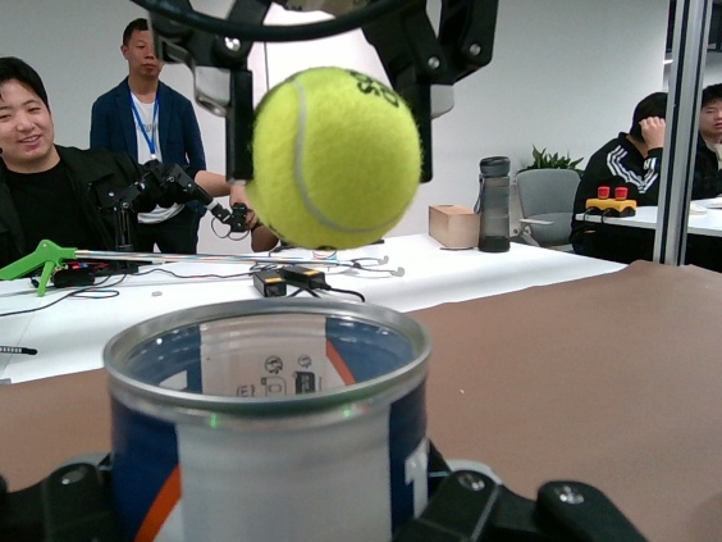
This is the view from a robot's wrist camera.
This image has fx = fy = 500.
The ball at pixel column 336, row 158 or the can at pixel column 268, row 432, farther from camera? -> the ball
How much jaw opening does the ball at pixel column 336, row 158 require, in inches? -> 2.7 in
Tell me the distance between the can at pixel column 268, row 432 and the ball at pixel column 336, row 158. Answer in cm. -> 12.6 cm
